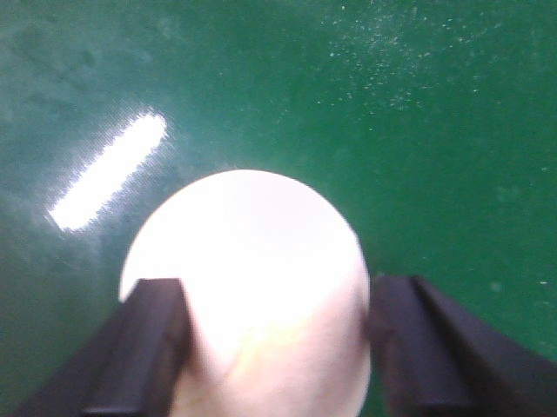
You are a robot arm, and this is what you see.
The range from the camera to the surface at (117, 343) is 8 cm.
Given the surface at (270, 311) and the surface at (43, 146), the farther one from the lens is the surface at (43, 146).
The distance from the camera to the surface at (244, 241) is 11 cm.
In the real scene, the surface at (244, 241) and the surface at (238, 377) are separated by 3 cm, point to point.
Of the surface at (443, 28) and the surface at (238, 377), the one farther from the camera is the surface at (443, 28).
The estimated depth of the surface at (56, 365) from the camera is 18 cm.
